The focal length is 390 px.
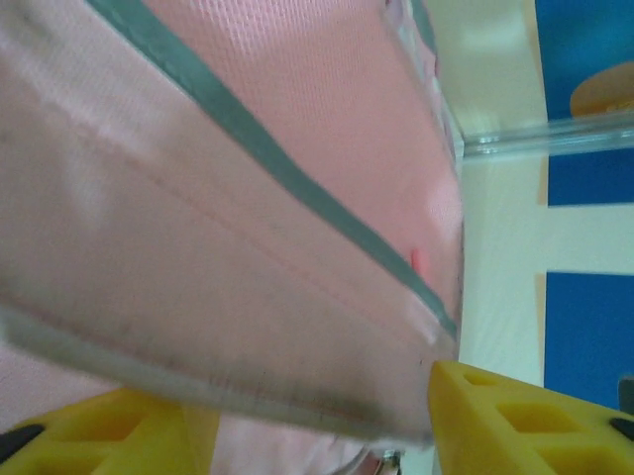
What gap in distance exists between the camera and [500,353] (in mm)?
594

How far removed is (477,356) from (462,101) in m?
0.411

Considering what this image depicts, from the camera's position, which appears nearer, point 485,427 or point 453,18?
point 485,427

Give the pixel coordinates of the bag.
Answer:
(297, 297)

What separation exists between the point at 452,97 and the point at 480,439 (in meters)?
0.650

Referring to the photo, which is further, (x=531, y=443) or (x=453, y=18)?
(x=453, y=18)

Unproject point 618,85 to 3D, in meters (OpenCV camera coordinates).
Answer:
(0.428, -0.215, 0.548)

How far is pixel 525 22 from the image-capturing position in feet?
1.598

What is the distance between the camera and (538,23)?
48.5 centimetres

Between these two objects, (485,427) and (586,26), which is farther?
(586,26)

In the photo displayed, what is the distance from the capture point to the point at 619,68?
0.523 meters

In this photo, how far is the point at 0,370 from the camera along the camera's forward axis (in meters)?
0.131

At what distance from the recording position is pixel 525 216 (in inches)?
25.52

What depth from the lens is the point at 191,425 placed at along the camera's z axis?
0.248 feet

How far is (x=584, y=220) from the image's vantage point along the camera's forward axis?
601 millimetres

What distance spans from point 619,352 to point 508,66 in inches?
16.73

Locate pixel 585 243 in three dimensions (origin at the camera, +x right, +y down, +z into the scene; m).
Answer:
(0.410, 0.011, 0.589)

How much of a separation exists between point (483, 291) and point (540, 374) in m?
0.144
